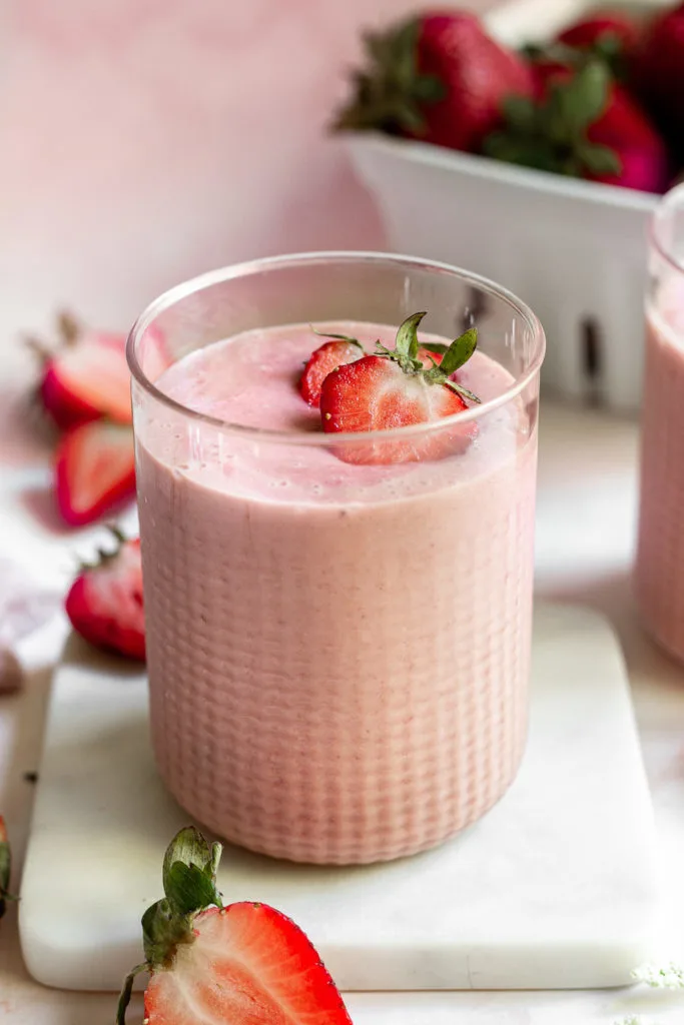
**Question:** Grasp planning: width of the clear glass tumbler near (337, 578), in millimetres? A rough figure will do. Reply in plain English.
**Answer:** I'd say 74 mm.

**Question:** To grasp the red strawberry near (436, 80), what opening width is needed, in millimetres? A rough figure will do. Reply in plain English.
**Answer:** 37 mm wide.

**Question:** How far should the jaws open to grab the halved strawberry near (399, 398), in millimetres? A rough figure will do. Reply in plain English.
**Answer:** Maybe 31 mm.

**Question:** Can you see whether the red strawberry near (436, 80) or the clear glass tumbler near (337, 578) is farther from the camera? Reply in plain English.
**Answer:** My answer is the red strawberry.

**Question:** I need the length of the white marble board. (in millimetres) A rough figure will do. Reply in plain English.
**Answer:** Around 123 mm long.

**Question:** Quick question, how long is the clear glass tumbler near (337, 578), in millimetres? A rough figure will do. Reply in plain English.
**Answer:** My estimate is 116 mm.

